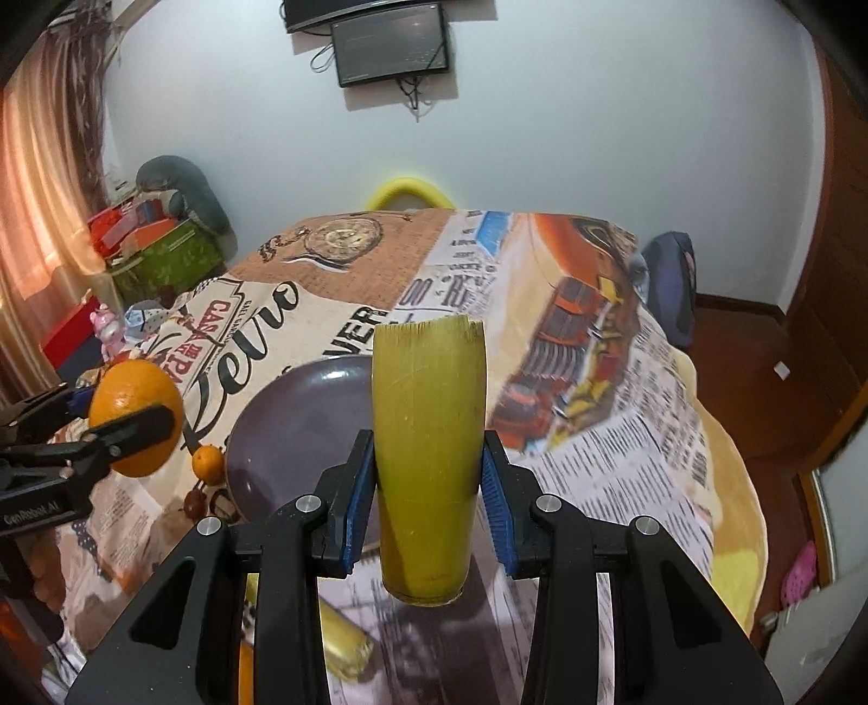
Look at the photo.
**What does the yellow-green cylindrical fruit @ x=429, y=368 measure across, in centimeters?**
Looks like 3.2 cm.

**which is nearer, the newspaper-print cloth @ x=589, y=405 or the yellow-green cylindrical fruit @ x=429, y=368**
It looks like the yellow-green cylindrical fruit is nearer.

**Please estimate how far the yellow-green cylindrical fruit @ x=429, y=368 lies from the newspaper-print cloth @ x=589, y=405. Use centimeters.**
My estimate is 22.6 cm.

